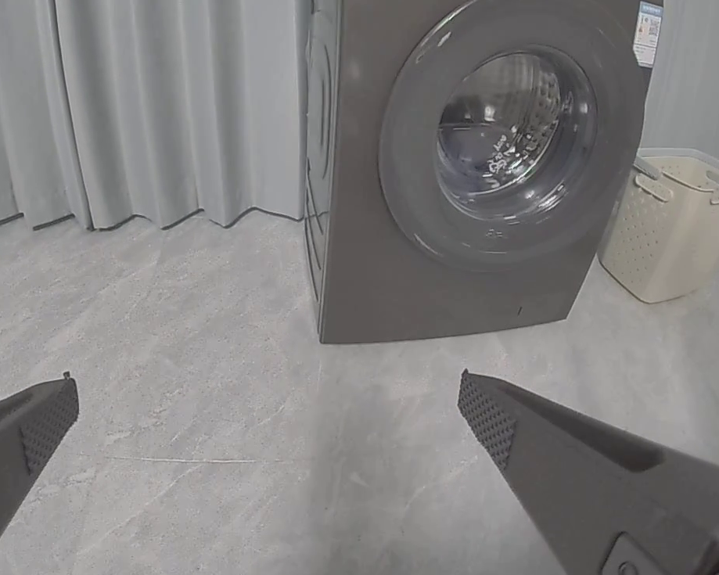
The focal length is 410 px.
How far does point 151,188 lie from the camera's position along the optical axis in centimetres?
103.6

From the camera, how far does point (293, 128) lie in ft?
3.317

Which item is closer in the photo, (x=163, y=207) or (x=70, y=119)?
(x=70, y=119)

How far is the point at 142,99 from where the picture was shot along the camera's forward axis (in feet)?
2.791

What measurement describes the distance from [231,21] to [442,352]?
92.4 cm

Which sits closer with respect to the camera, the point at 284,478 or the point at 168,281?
the point at 284,478

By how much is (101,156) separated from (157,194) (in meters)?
0.198

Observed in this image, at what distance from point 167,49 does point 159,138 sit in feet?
0.807

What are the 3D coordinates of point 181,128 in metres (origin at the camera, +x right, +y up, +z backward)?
(-0.489, 0.433, -0.992)

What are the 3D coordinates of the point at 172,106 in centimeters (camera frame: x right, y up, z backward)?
(-49.4, 47.4, -92.9)

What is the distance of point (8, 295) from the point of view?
0.798m

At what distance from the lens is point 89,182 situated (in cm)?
94.4

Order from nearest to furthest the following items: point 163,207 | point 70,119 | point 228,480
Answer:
point 228,480, point 70,119, point 163,207

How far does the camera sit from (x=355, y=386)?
804 millimetres

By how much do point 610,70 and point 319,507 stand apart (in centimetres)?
83.7

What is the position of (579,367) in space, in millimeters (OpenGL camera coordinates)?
(484, -190, -892)

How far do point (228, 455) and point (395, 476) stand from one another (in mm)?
272

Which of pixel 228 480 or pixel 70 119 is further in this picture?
pixel 70 119

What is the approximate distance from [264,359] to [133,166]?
2.245ft

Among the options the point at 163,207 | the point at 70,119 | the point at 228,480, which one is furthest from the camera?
the point at 163,207

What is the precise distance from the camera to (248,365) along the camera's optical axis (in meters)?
0.804

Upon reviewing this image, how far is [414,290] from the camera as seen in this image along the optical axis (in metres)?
0.798

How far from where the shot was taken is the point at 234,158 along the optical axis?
1.060 metres
